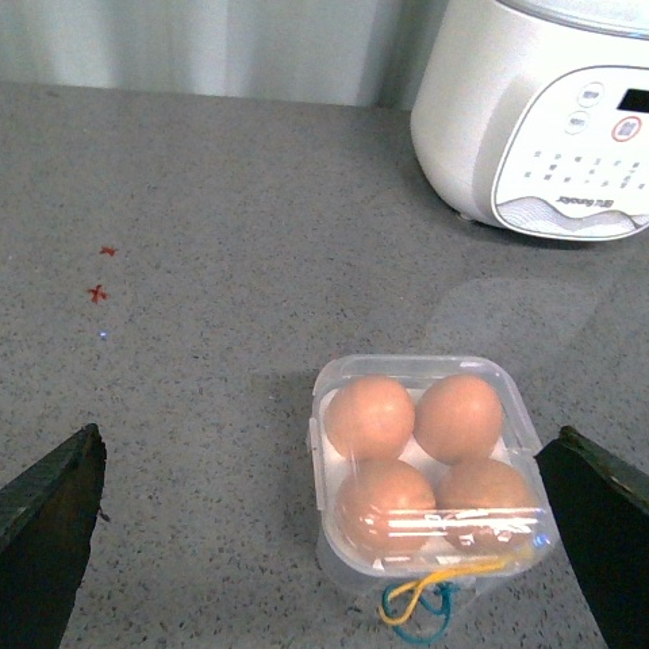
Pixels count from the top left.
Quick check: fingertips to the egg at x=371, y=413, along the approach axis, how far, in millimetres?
roughly 116 millimetres
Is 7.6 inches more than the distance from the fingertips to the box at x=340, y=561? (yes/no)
yes
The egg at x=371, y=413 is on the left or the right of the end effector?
right
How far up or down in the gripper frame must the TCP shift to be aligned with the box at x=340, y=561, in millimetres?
down: 127 millimetres
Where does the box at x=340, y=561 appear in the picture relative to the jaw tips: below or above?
below
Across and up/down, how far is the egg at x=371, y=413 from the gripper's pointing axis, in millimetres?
right: 35 millimetres and down: 84 millimetres
